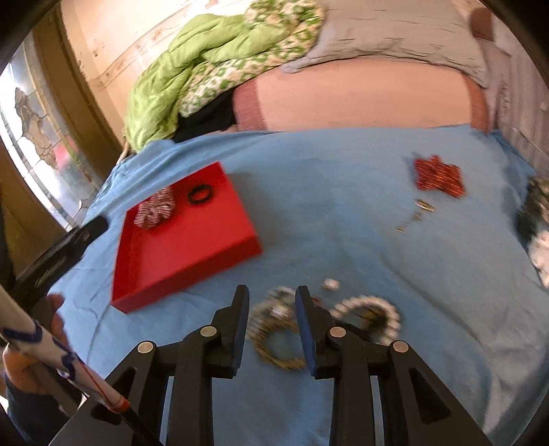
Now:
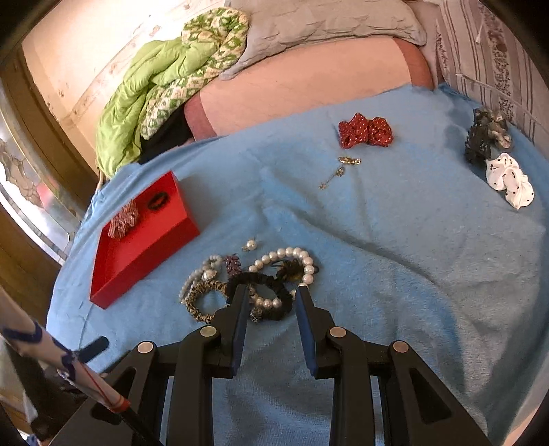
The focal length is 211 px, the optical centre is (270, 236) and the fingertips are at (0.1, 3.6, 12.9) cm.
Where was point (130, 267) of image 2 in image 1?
[170, 278]
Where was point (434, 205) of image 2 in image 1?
[491, 273]
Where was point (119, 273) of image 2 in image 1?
[155, 282]
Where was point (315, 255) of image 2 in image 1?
[399, 310]
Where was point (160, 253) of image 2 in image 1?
[210, 266]
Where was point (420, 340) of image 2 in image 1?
[464, 393]
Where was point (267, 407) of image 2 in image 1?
out of view
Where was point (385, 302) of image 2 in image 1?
[449, 362]
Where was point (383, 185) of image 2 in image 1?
[454, 243]
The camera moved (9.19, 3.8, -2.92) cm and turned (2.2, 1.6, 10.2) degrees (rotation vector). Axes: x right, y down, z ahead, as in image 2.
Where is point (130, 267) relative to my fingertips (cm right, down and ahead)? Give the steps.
Match in image 1: (170, 278)
Lens distortion: too large to triangulate
Depth ≈ 26.3 cm
Right of the camera ≈ -21.1 cm
Down from the camera ≈ 4.7 cm
Offset = (right, down, depth) - fingertips = (-21.1, 4.7, 26.3) - (0.1, 3.6, 12.9) = (-21.2, 1.1, 13.4) cm
If I closed now, would that point be between the fingertips? no
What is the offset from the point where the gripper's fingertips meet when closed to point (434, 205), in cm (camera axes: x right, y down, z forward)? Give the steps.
Match in image 1: (491, 273)
Lens distortion: too large to triangulate
Depth ≈ 18.1 cm
Right of the camera ≈ 18.4 cm
Down from the camera ≈ -3.4 cm
Offset = (right, down, depth) - fingertips = (18.4, -3.4, 18.1) - (0.1, 3.6, 12.9) = (18.3, -7.0, 5.2) cm
If I closed now, would that point be between the fingertips? no
